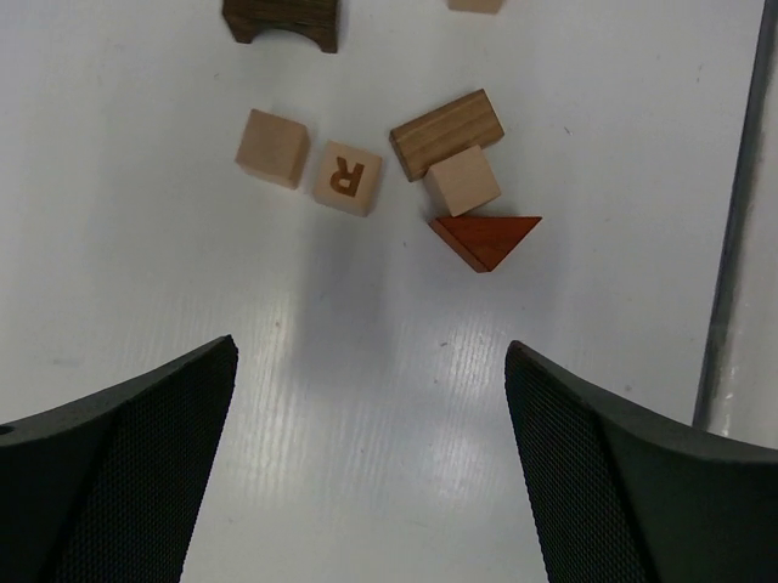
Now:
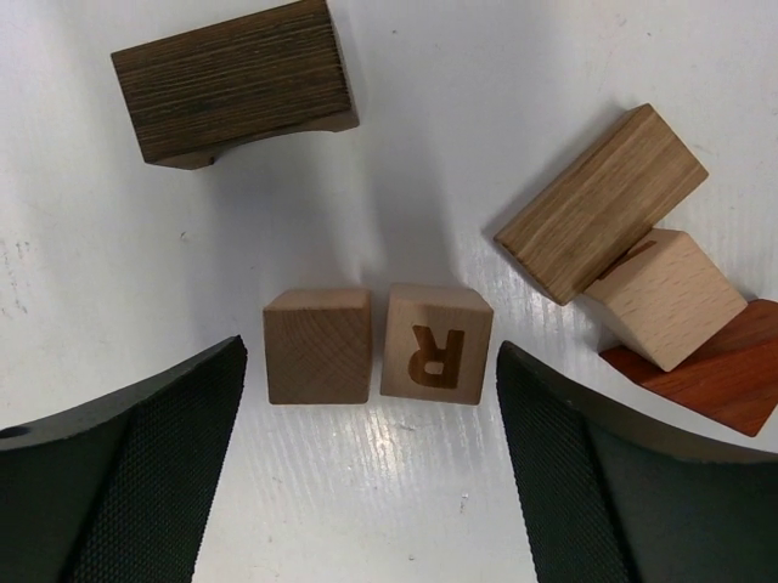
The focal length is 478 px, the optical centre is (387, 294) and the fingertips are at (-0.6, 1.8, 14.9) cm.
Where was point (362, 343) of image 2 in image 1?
[298, 143]
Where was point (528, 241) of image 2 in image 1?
[404, 134]
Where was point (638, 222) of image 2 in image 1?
[463, 145]
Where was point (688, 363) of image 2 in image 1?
[465, 216]
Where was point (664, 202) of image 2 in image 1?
[478, 139]
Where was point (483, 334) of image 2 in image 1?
[374, 170]
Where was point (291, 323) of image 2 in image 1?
[264, 119]
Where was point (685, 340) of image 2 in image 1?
[465, 201]
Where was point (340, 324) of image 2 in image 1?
[290, 129]
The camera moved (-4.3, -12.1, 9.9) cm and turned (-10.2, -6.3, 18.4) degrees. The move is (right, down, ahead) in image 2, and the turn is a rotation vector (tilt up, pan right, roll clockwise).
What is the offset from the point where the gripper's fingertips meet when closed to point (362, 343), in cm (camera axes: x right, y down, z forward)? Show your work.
Same point in image 1: (298, 143)
Lens distortion: small
Corrected for the turn = (298, 143) rotated by (10.2, 6.3, -18.4) degrees = (288, 79)
Disparity in y = 79 - 343 = -264 px
Pixels from centre = 79 - 294 = -215 px
Depth = (focal length · move down - pixels from centre · move ahead) / disparity = (478 · (-12.1) - (-215) · 9.9) / (-264) = (-5783.8 - (-2128.5)) / (-264) = -3655.3 / (-264) = 13.8 cm
Right of the camera = (x - centre x) · depth / focal length = (362 - 387) · 13.8 / 478 = -0.7 cm
Down from the camera = (y - centre y) · depth / focal length = (343 - 294) · 13.8 / 478 = 1.4 cm
Offset = (right, down, depth) - fingertips = (-0.7, 1.4, 13.8) - (-0.6, 1.8, 14.9) = (-0.1, -0.4, -1.1) cm
Between the fingers? maybe
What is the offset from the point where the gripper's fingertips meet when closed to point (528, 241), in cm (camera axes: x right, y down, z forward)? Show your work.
Same point in image 1: (404, 134)
Lens distortion: small
Corrected for the turn = (404, 134) rotated by (10.2, 6.3, -18.4) degrees = (389, 27)
Disparity in y = 27 - 241 = -214 px
Pixels from centre = 27 - 294 = -267 px
Depth = (focal length · move down - pixels from centre · move ahead) / disparity = (478 · (-12.1) - (-267) · 9.9) / (-214) = (-5783.8 - (-2643.3)) / (-214) = -3140.5 / (-214) = 14.7 cm
Right of the camera = (x - centre x) · depth / focal length = (528 - 387) · 14.7 / 478 = 4.3 cm
Down from the camera = (y - centre y) · depth / focal length = (241 - 294) · 14.7 / 478 = -1.6 cm
Offset = (right, down, depth) - fingertips = (4.3, -1.6, 14.7) - (-0.6, 1.8, 14.9) = (4.9, -3.4, -0.2) cm
Between the fingers? no
